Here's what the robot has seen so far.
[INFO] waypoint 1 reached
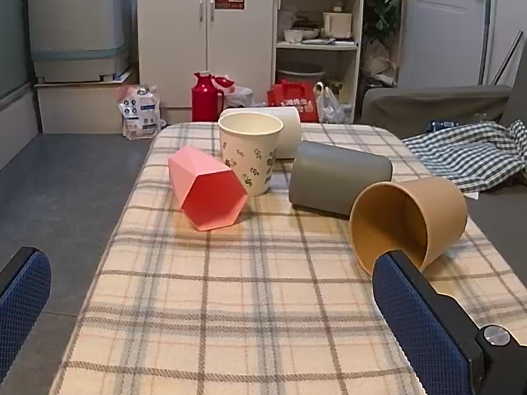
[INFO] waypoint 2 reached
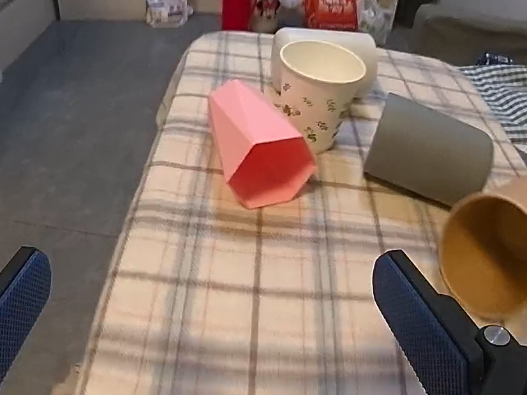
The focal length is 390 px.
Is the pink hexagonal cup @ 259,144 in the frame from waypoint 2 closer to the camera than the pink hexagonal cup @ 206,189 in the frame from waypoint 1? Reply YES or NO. YES
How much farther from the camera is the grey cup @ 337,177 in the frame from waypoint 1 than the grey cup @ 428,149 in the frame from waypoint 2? 113 mm
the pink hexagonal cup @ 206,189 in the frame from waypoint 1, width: 61 mm
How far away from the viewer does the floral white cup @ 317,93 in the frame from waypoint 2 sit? 294 mm
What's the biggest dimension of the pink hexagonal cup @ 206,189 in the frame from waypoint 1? 99 mm
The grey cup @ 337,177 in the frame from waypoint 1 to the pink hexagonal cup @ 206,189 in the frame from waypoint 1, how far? 132 mm
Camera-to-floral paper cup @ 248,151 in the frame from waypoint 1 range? 417 mm
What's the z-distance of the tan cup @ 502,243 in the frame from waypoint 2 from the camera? 250 mm
